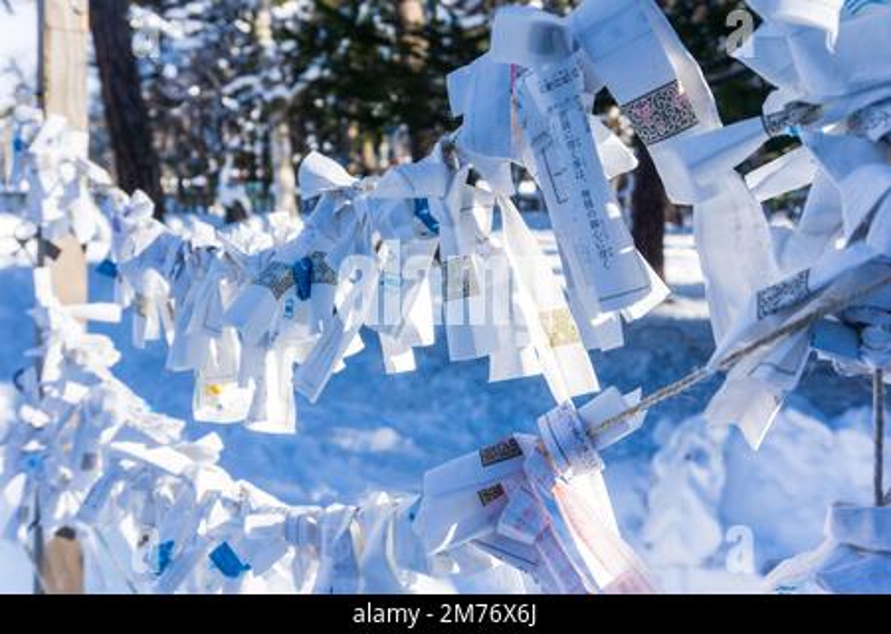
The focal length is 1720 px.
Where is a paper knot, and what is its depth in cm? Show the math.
Position in the image: (569, 442)
Edges: (551, 411), (585, 472)
Apparent span = √((585 - 551)² + (472 - 411)²) = 70 px
Real span ≈ 4.5 cm
Distance from the camera = focal length · real span / apparent span = 1720 · 4.5 / 70 = 110.6 cm
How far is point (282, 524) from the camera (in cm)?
139.9
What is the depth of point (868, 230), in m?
0.917
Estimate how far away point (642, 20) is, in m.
1.010
